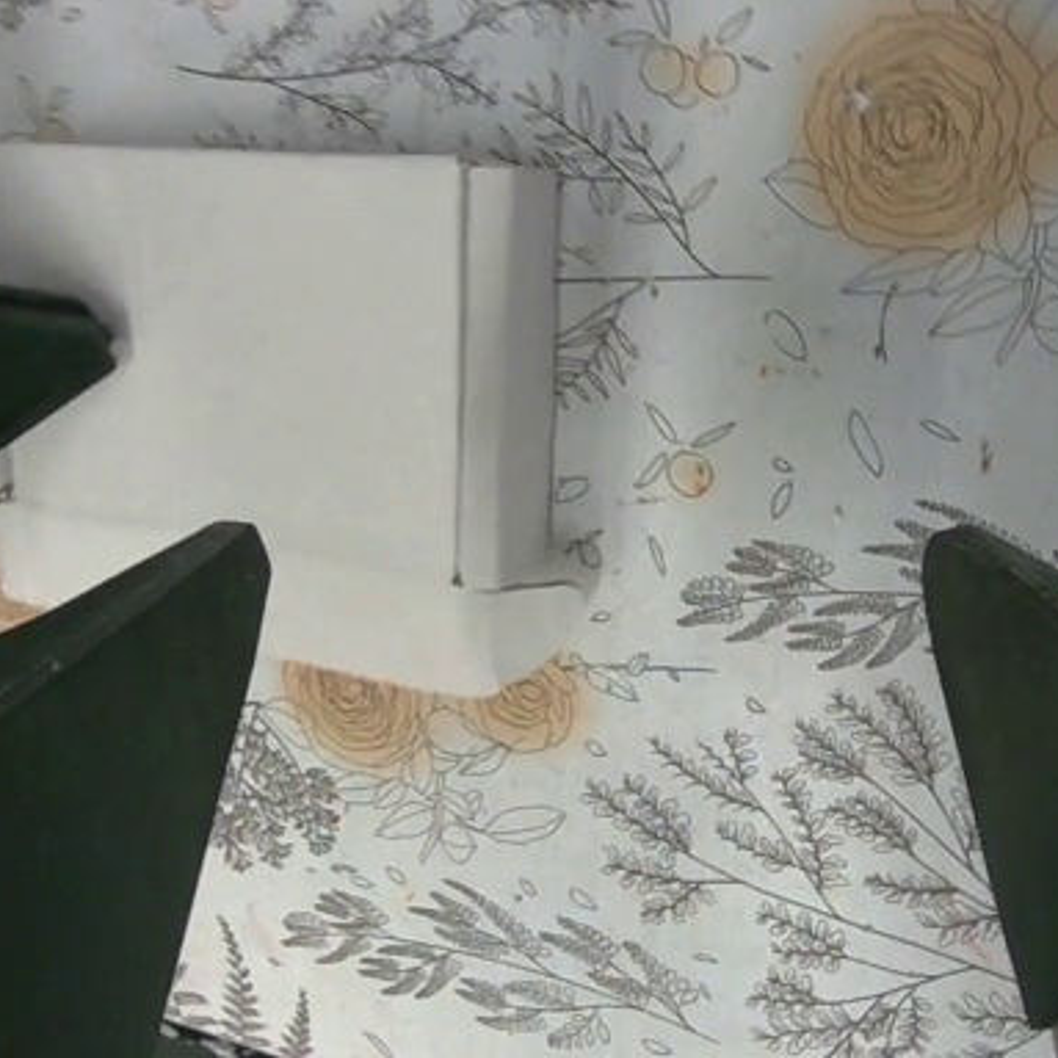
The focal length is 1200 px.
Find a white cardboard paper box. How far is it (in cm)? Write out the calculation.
Position in the image: (316, 285)
Edge pixels: (275, 654), (293, 155)
Span in the image = sqrt((293 - 275)^2 + (654 - 155)^2) = 499 px
True span: about 10.2 cm
Depth = focal length * true span / span in the image = 1200 * 10.2 / 499 = 24.5 cm
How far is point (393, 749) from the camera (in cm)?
27.5
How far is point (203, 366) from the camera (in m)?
0.243
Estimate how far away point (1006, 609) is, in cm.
12.2
